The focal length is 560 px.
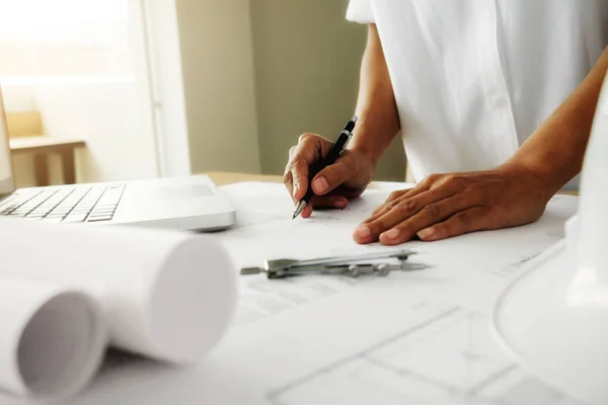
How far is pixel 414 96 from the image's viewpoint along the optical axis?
99 cm

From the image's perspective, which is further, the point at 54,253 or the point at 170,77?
the point at 170,77

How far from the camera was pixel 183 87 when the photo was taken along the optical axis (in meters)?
1.82

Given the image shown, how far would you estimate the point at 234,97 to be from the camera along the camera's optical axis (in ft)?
6.40

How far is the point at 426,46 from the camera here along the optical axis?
3.19 feet

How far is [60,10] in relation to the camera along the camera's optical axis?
6.44 feet

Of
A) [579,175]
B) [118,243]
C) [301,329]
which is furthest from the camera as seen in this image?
[579,175]

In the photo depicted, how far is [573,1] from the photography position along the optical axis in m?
0.81

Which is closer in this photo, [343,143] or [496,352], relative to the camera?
[496,352]

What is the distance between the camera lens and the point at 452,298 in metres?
0.36

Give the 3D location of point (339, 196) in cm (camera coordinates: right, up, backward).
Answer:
(5, 1, -72)

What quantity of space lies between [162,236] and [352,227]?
1.17 ft

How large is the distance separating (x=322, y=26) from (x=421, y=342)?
1.79 meters

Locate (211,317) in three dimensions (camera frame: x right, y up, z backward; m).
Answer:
(-0.04, -0.05, -0.27)

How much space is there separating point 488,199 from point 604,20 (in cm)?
47

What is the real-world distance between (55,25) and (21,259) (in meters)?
1.96

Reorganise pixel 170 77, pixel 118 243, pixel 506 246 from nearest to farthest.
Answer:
pixel 118 243, pixel 506 246, pixel 170 77

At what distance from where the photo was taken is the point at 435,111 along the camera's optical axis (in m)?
0.99

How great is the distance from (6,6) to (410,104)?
1555 mm

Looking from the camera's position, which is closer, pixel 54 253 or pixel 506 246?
pixel 54 253

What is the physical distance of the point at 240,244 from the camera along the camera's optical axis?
53 cm

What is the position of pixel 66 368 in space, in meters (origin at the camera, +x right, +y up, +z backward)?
(-0.10, -0.07, -0.24)

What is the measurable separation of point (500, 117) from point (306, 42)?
1180mm
